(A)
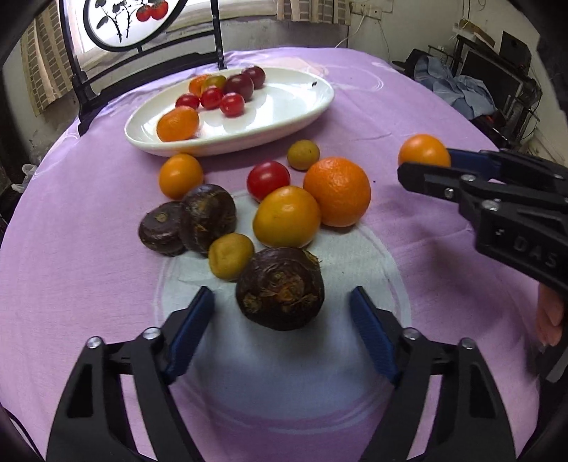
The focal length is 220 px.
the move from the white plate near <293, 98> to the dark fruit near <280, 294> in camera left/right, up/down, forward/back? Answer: 1.6 cm left; 20.5 cm down; 15.0 cm back
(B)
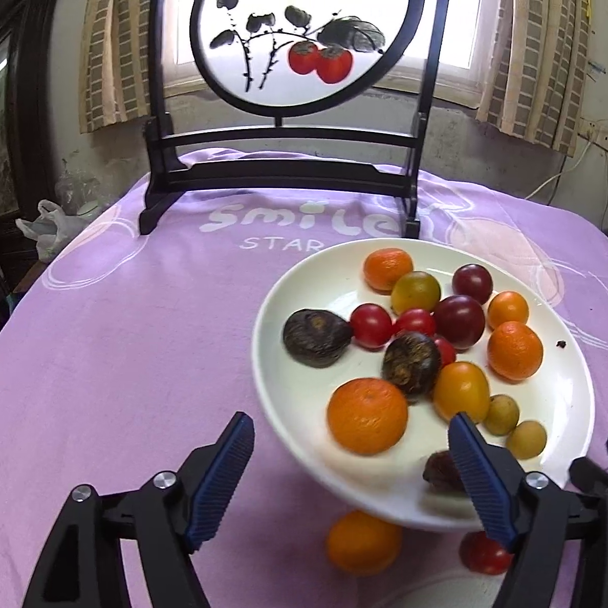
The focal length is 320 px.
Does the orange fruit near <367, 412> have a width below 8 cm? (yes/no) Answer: yes
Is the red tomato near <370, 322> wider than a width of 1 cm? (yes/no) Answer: yes
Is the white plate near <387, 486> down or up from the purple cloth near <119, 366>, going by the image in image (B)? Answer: down
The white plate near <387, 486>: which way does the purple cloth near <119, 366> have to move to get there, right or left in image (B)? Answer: right
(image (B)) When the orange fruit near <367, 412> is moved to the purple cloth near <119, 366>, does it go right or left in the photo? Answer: left
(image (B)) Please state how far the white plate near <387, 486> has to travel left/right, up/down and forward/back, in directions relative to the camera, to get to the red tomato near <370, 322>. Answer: 0.6 cm left; 9.2 cm up; 5.8 cm forward
